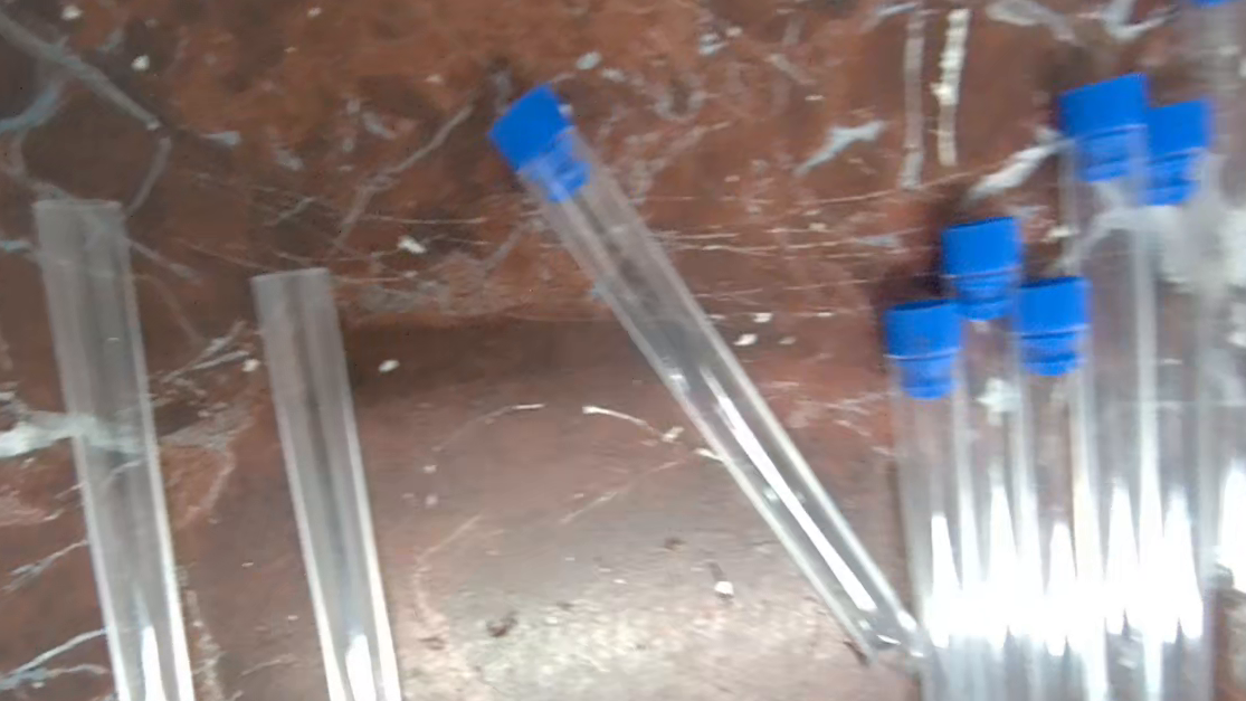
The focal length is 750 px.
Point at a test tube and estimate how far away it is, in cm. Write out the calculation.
Location: (83, 245)
Opposite edges: (90, 548), (170, 536)
Size in the image = sqrt((170 - 90)^2 + (548 - 536)^2) = 81 px
Actual size ≈ 1.8 cm
Distance from the camera = focal length * actual size / size in the image = 750 * 1.8 / 81 = 16.7 cm
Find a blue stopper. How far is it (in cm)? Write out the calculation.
Location: (985, 258)
Opposite edges: (976, 221), (991, 318)
Size in the image = sqrt((991 - 976)^2 + (318 - 221)^2) = 98 px
Actual size ≈ 2.1 cm
Distance from the camera = focal length * actual size / size in the image = 750 * 2.1 / 98 = 16.1 cm
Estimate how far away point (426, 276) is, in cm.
17.0
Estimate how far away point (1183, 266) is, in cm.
18.6
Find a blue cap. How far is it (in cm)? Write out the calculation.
Location: (918, 324)
Opposite edges: (920, 302), (929, 399)
Size in the image = sqrt((929 - 920)^2 + (399 - 302)^2) = 97 px
Actual size ≈ 2.1 cm
Distance from the camera = focal length * actual size / size in the image = 750 * 2.1 / 97 = 16.2 cm
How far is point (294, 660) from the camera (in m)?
0.182
